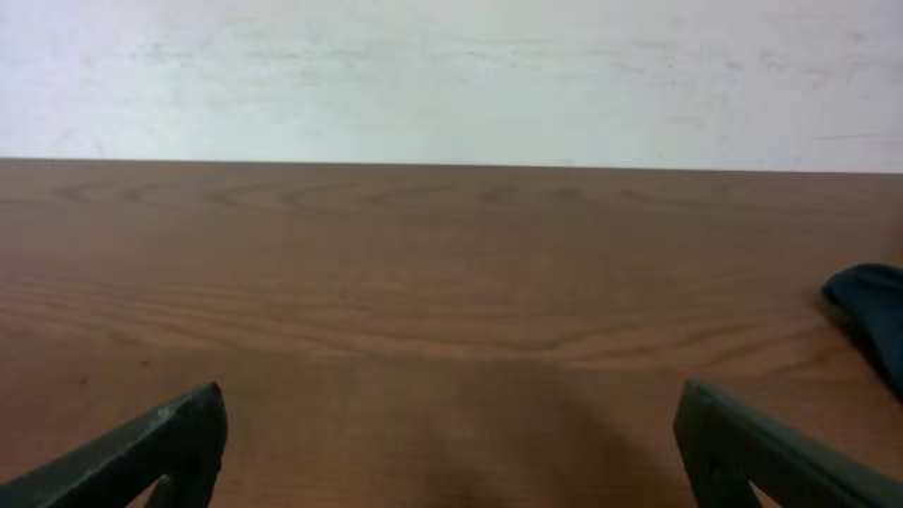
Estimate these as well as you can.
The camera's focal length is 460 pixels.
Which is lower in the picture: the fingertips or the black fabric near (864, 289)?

The fingertips.

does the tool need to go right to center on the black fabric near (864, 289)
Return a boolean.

true

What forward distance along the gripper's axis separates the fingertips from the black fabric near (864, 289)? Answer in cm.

Roughly 21 cm.

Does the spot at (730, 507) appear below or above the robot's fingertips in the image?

Below.

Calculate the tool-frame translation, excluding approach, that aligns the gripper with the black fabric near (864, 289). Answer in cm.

29 cm to the right, 9 cm down.

